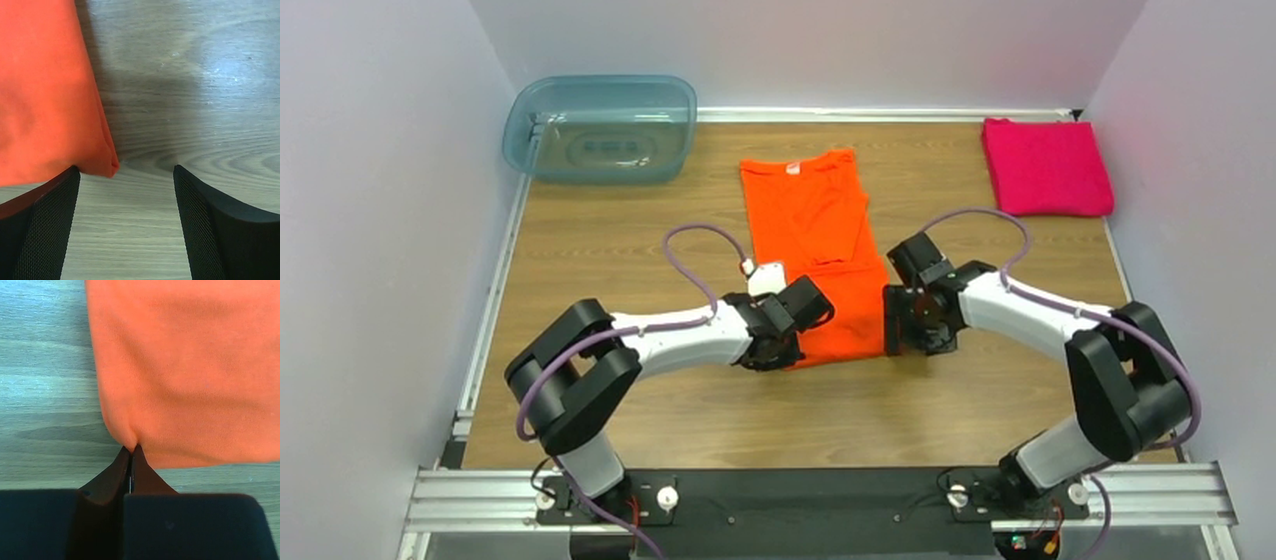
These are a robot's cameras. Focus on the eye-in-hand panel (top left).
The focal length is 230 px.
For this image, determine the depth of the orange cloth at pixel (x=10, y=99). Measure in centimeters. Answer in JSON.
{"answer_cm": 12.3}
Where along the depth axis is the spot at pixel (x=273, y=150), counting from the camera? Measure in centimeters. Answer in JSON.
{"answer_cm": 14.1}
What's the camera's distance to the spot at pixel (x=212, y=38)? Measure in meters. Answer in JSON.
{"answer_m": 0.107}
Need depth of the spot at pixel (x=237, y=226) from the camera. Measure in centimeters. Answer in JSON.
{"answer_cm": 6.0}
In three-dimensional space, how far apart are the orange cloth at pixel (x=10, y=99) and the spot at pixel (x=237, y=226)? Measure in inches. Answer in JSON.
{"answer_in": 4.8}
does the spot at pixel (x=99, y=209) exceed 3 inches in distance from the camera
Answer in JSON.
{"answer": true}
